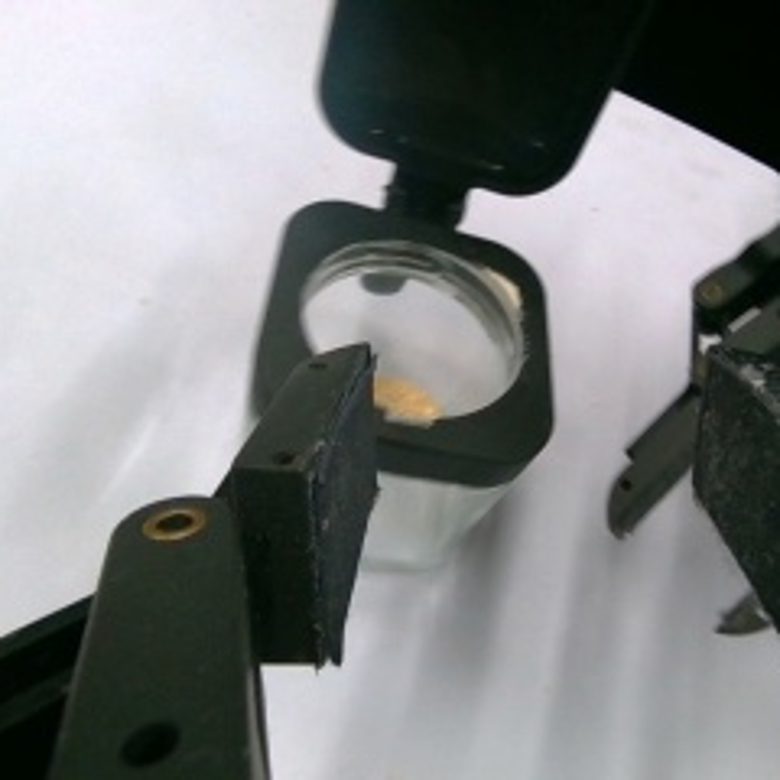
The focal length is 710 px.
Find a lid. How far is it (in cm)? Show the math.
Location: (466, 82)
Endpoints: (323, 97), (606, 97)
Size in the image = 606 - 323 = 283 px
Actual size ~ 7.3 cm
Distance = focal length * actual size / size in the image = 710 * 7.3 / 283 = 18.3 cm
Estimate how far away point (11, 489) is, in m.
0.20
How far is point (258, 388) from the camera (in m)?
0.16
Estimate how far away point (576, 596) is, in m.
0.24
